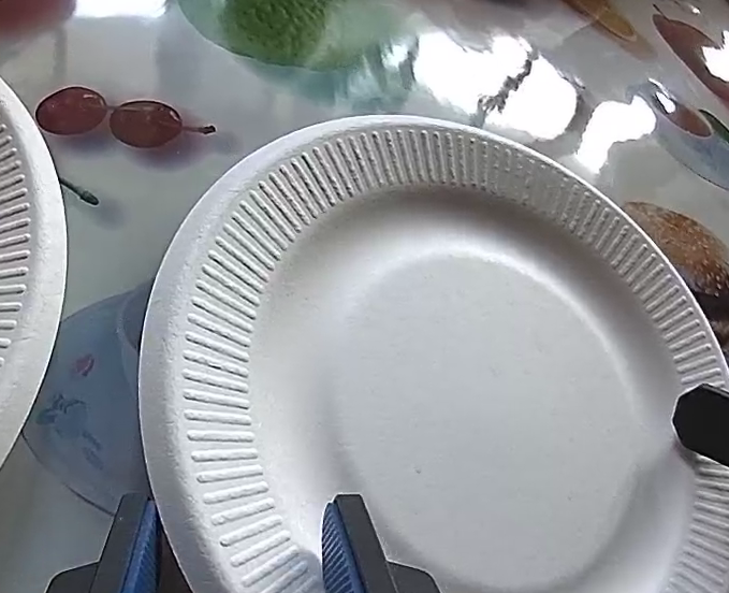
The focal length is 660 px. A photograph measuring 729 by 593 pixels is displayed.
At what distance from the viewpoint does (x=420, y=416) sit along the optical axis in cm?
15.4

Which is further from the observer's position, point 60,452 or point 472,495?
point 472,495

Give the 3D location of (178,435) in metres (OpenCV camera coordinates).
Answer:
(-0.034, 0.026, 0.116)

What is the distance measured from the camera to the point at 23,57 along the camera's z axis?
0.532 feet

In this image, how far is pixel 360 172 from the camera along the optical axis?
0.173 meters

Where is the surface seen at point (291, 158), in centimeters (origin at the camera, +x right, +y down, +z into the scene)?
(-1.8, -3.5, 16.3)

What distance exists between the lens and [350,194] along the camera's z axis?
17.0cm

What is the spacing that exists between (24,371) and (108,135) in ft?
0.248

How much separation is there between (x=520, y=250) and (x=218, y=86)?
3.97 inches

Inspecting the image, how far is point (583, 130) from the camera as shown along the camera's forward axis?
26.1 cm

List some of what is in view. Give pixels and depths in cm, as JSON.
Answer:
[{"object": "table", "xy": [347, 55], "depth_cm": 21.7}]

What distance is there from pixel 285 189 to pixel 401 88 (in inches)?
3.26

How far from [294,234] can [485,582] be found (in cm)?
9.3

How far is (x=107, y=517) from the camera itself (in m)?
0.118

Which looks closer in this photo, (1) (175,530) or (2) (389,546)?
(1) (175,530)

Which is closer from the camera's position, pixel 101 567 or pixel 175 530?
pixel 101 567

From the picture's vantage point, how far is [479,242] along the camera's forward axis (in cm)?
18.8

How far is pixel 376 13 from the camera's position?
0.783 ft
